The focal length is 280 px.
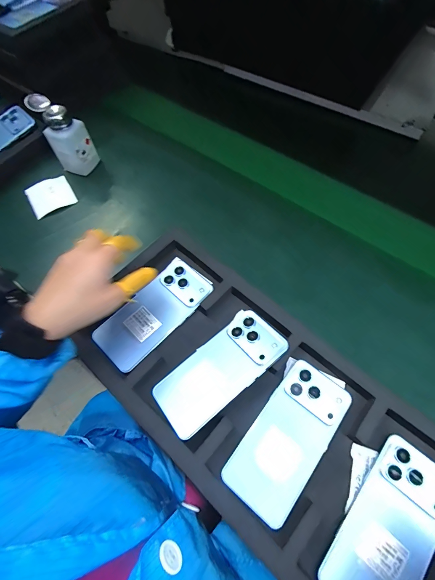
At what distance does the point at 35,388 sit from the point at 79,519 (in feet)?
0.471

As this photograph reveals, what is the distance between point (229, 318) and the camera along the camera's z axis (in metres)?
0.386

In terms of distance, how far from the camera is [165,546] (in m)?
0.208

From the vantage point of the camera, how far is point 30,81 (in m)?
0.589

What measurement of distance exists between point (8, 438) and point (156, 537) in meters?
0.144

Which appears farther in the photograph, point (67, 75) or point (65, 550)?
point (67, 75)

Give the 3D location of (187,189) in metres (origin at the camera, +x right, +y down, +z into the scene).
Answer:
(-0.053, -0.175, 0.497)

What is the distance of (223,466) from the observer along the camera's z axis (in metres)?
0.306

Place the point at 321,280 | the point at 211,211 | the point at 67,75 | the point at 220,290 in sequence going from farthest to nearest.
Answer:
1. the point at 67,75
2. the point at 211,211
3. the point at 321,280
4. the point at 220,290

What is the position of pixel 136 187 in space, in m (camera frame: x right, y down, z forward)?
(-0.146, -0.183, 0.511)

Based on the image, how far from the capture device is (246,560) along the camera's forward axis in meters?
0.403

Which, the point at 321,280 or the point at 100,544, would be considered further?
the point at 321,280

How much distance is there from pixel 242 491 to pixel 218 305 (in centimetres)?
21.4

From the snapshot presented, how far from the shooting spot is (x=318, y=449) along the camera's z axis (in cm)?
31.5

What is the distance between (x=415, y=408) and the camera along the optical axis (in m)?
0.325

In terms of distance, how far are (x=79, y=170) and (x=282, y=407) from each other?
1.698 ft

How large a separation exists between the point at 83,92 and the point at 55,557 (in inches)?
30.17

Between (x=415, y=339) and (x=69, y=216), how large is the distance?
57.0cm

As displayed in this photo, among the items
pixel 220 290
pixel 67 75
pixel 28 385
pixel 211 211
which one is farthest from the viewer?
pixel 67 75

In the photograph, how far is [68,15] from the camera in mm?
486

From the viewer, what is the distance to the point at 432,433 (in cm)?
31.0

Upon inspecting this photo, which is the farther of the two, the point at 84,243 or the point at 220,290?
the point at 220,290

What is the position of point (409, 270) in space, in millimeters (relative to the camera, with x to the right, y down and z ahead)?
(304, -32, 450)
